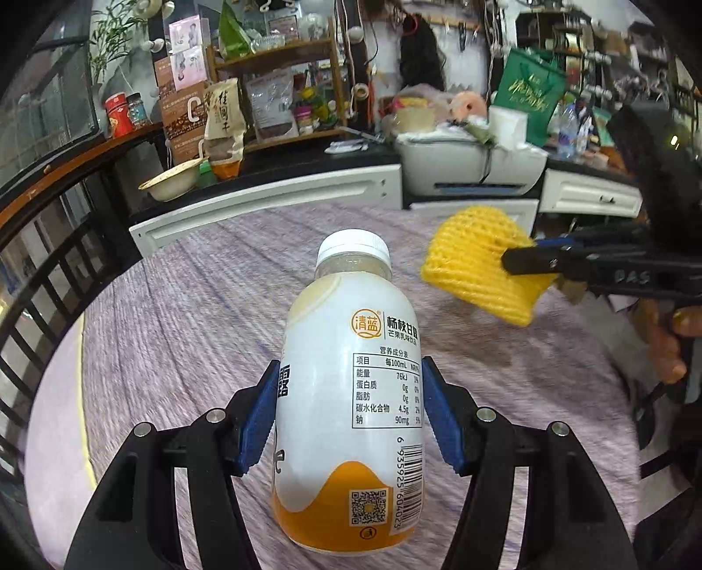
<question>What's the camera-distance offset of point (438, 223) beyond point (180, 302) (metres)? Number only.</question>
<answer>0.067</answer>
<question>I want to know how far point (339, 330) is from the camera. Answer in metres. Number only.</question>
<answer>0.091</answer>
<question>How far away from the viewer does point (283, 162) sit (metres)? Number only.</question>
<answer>0.596</answer>
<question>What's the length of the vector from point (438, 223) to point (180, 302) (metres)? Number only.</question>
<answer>0.365</answer>
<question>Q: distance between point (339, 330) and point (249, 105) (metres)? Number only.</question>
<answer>0.851</answer>
